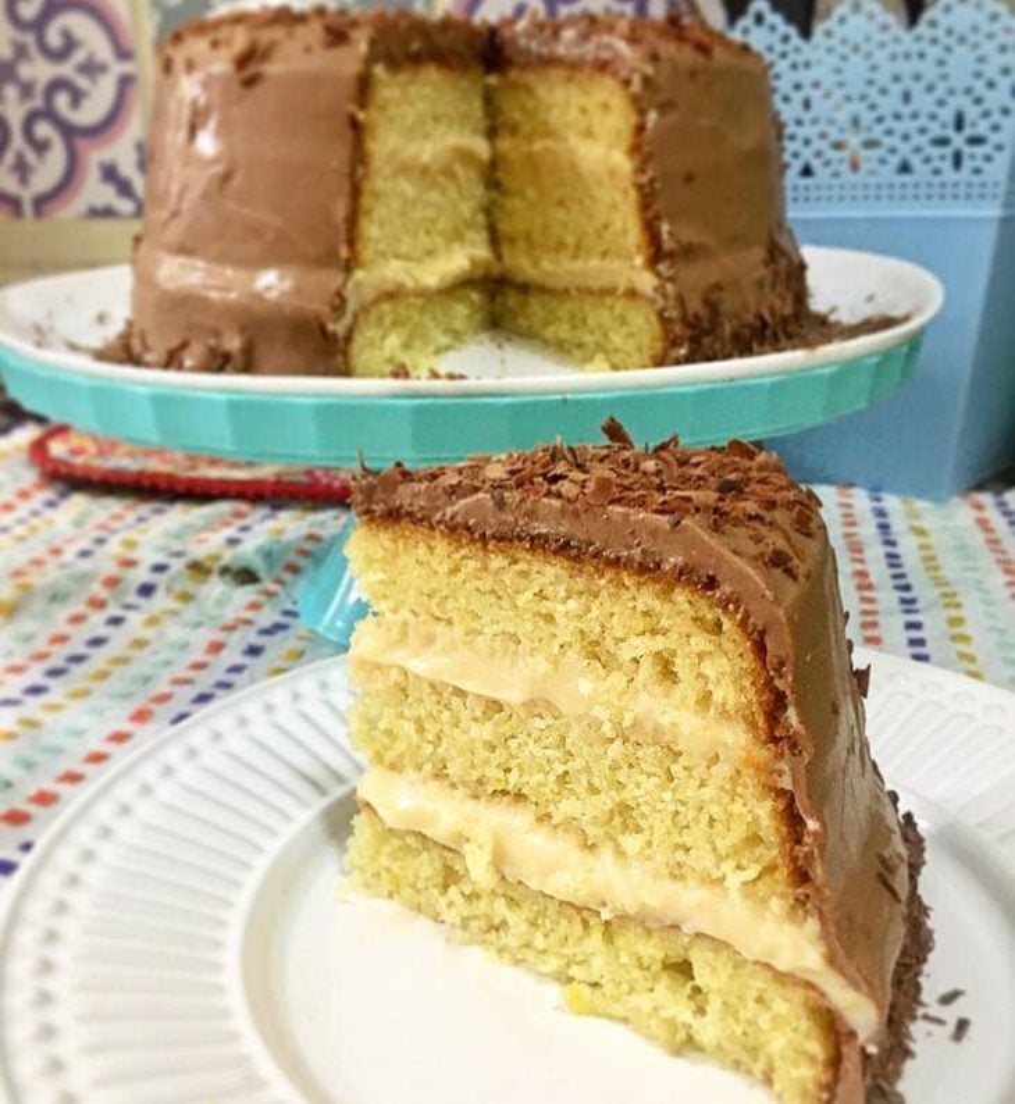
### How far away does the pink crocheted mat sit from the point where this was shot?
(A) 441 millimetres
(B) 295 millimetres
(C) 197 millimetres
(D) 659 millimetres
(D) 659 millimetres

